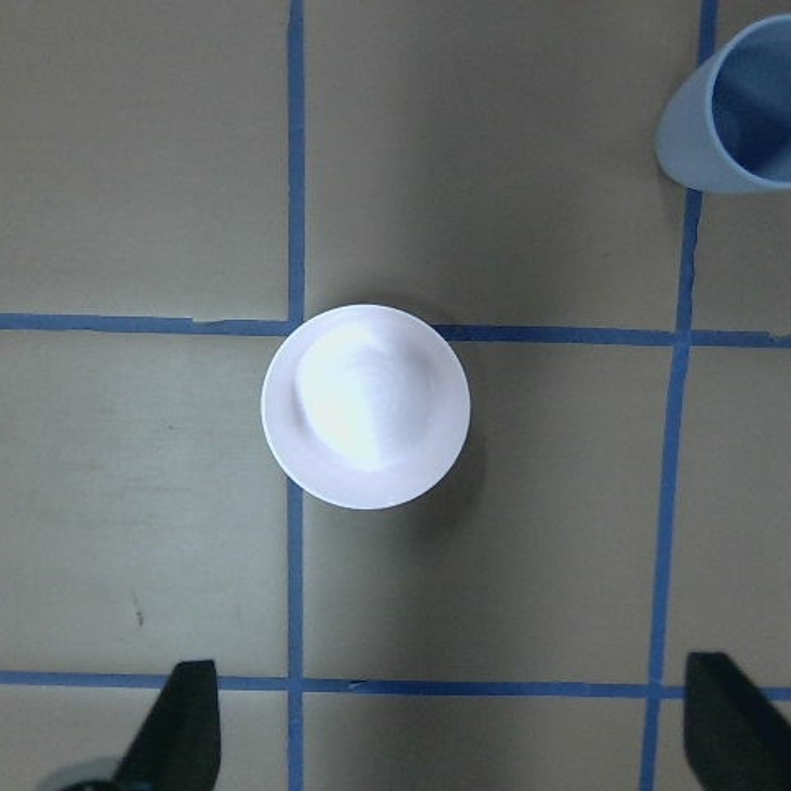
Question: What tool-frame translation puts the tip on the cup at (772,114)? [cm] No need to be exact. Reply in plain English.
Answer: Move 20 centimetres to the right, 18 centimetres up and 29 centimetres forward.

